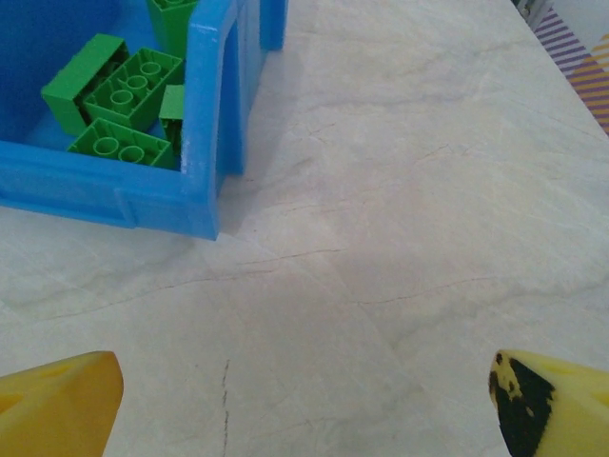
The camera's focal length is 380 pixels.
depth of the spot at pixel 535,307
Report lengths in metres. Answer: about 0.207 metres
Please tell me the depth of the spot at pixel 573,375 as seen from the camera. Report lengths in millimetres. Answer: about 74 millimetres
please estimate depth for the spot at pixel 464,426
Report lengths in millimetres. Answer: about 172 millimetres
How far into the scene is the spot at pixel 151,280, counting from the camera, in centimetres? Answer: about 19.4 centimetres
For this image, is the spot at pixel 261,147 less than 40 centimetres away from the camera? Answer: yes
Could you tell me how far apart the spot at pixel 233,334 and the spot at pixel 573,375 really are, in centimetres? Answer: about 14.2 centimetres
